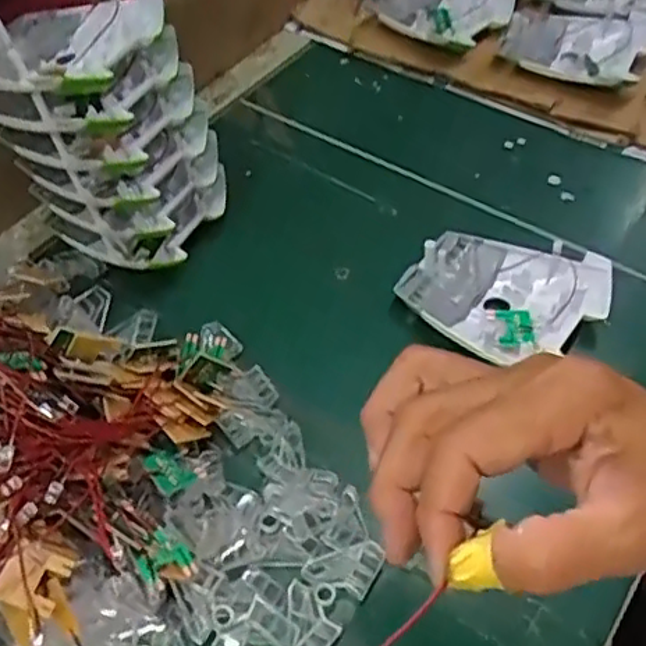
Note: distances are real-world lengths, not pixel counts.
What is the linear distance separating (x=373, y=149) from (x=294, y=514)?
1.000 ft

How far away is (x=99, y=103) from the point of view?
429 mm

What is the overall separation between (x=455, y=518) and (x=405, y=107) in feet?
1.486

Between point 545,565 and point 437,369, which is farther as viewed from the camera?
point 437,369

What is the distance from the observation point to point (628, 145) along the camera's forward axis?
0.591 m

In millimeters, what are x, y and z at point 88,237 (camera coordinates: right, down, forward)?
(-150, -55, 492)

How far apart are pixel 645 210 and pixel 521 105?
0.130 metres

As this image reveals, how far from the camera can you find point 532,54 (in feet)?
2.118

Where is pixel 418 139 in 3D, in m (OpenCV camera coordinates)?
(0.072, -0.139, 0.595)

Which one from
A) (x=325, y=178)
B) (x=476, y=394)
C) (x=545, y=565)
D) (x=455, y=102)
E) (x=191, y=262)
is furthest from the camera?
(x=455, y=102)

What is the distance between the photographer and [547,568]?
226mm

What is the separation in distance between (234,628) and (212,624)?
0.011 metres

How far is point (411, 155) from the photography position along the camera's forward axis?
58.1 cm

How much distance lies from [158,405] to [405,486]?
189 millimetres

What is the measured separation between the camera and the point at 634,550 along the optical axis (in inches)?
9.16

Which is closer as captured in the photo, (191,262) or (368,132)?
(191,262)

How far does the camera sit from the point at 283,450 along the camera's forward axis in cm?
41.0

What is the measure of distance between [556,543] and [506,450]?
30 millimetres

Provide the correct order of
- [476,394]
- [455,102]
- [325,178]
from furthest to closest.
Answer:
[455,102] > [325,178] > [476,394]

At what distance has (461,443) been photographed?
0.785ft

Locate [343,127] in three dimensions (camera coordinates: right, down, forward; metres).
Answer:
(0.015, -0.149, 0.597)

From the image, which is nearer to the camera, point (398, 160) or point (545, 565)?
point (545, 565)

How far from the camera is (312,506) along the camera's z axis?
0.389m
